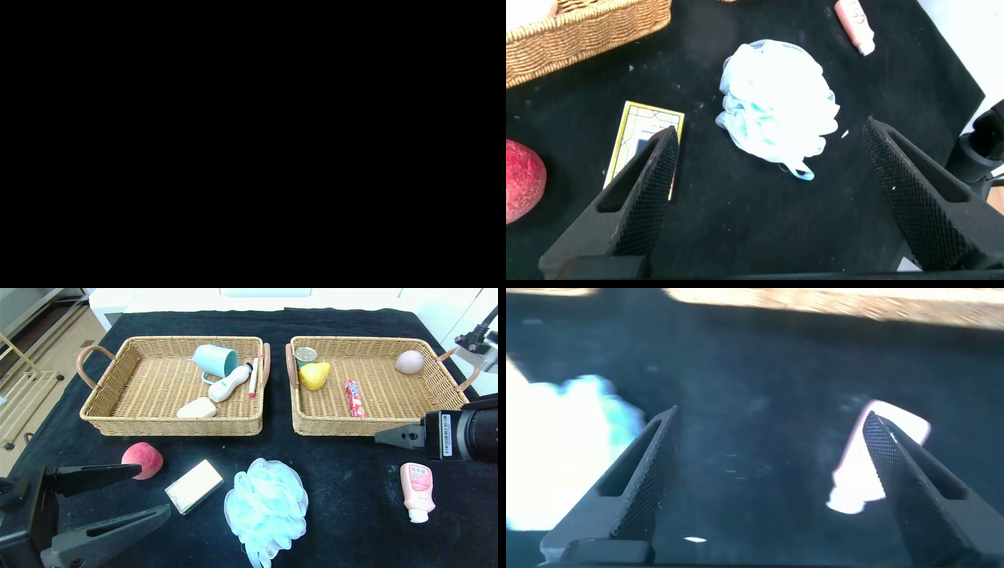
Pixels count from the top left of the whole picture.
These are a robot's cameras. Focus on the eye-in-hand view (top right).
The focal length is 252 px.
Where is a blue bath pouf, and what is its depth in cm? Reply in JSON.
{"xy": [777, 101], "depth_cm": 25.5}
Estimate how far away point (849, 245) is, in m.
0.345
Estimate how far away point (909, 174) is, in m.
0.089
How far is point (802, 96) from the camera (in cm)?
26.5
